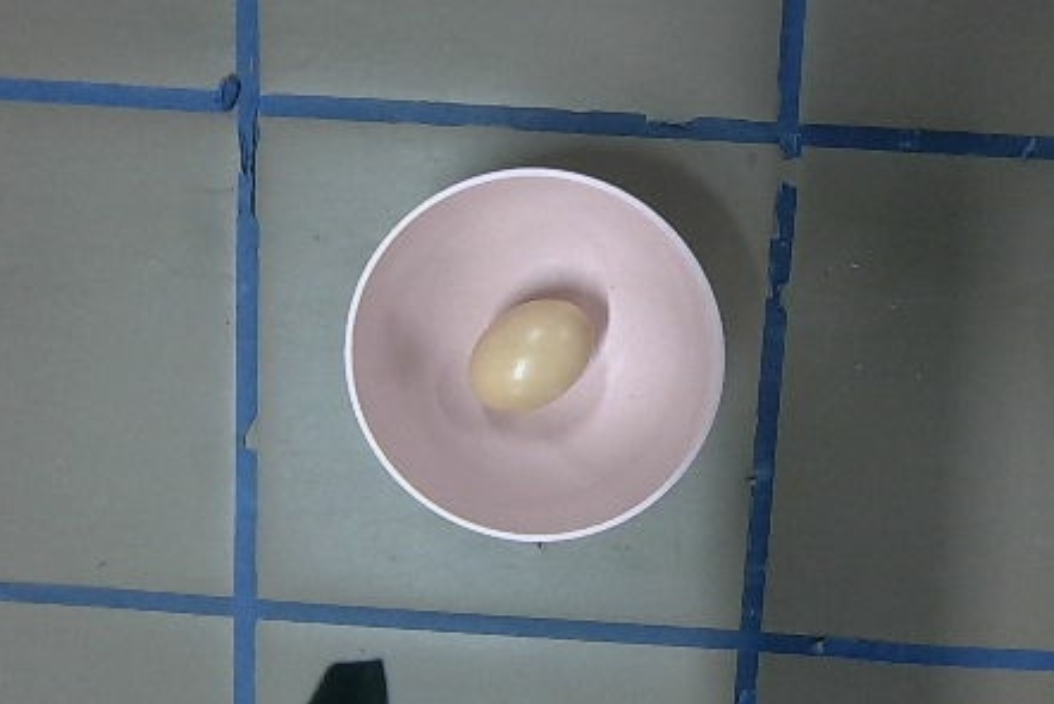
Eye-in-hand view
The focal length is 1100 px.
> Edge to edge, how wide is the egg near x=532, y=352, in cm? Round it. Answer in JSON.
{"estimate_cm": 6}
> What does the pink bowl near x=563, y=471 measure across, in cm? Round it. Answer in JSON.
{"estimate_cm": 15}
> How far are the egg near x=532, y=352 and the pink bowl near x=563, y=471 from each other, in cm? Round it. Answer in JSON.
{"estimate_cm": 6}
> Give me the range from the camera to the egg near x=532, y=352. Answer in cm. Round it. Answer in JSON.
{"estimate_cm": 47}
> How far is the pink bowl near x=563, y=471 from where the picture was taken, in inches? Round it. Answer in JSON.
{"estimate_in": 19}
